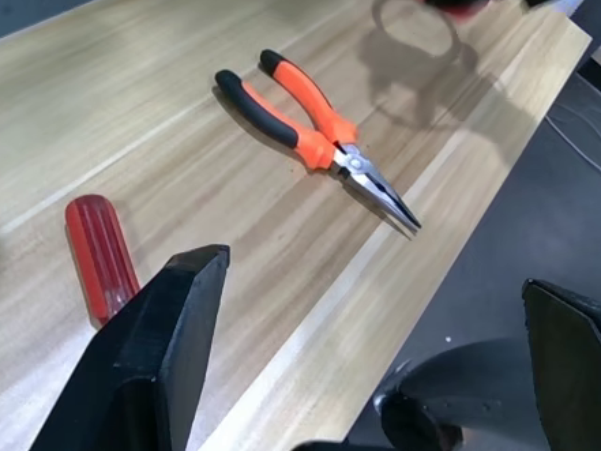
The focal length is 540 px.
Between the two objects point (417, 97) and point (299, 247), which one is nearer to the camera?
point (299, 247)

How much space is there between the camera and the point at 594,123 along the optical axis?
1592 millimetres

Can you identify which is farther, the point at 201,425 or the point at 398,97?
the point at 398,97

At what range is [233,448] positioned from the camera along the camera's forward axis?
0.245 meters

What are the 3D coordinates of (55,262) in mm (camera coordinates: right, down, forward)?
(-125, 19, 281)

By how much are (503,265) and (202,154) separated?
994 millimetres

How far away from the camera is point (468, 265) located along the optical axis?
1.154 meters

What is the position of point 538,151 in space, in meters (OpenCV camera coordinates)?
(0.659, -0.204, 1.436)

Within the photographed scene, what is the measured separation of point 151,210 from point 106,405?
247 millimetres

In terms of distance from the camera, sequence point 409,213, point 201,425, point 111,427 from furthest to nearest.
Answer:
point 409,213 → point 201,425 → point 111,427

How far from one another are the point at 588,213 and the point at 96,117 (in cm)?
134.5

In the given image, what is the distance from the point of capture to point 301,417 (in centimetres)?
26.0

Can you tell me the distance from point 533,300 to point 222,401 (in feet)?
0.593

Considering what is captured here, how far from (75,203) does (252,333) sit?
0.110 m

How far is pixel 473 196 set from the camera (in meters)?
0.382

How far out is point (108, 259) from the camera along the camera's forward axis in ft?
0.875

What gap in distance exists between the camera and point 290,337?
0.933ft

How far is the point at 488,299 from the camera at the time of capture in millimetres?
1114

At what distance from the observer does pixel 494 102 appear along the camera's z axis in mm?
454

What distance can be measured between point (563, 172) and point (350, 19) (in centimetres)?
117.4

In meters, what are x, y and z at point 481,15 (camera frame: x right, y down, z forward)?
(0.179, -0.208, 0.525)

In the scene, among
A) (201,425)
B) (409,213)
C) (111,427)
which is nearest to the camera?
(111,427)

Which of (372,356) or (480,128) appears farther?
(480,128)
